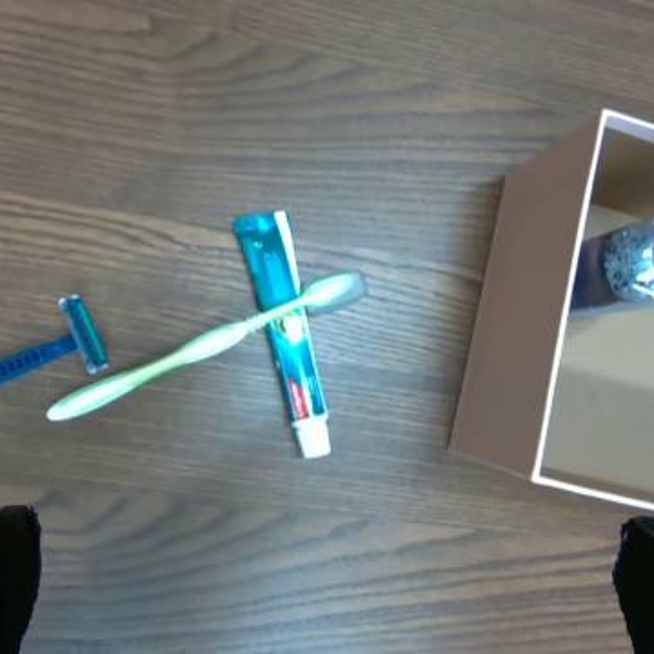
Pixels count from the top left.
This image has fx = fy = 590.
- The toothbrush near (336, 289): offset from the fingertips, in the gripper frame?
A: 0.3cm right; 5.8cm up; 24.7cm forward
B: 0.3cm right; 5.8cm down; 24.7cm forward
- B
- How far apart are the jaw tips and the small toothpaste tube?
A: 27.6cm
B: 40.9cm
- A
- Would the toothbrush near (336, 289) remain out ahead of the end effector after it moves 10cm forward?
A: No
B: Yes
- B
